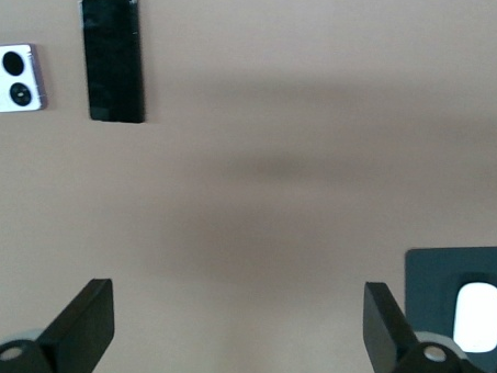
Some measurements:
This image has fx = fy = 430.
- For the black flip phone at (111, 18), what's the left/right correction for the gripper in cm? Round it. Tell me briefly.
- For the black flip phone: 18 centimeters left.
- Compute the distance along the gripper's forward axis from the finger tips to the black flip phone. Report lengths in cm. Round it. Tell me briefly.
- Approx. 37 centimeters.
- Going by the picture from the wrist, should the gripper shift up or shift down to point at the black flip phone? Tell me briefly.
- Up.
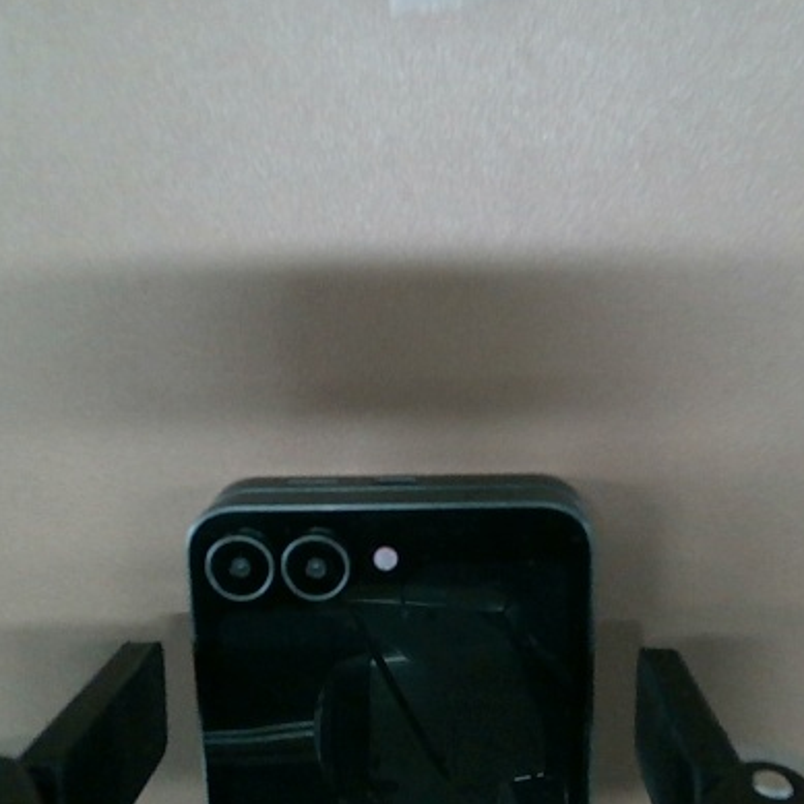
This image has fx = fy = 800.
- Going by the picture from the wrist, should the gripper shift up or shift down to point at the black flip phone? Tell me briefly.
- Up.
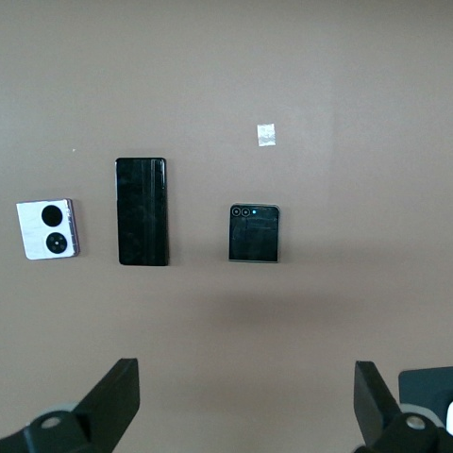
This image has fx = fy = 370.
- Going by the picture from the wrist, should the gripper shift up or shift down to point at the black flip phone at (141, 176)? Tell me briefly.
- Up.
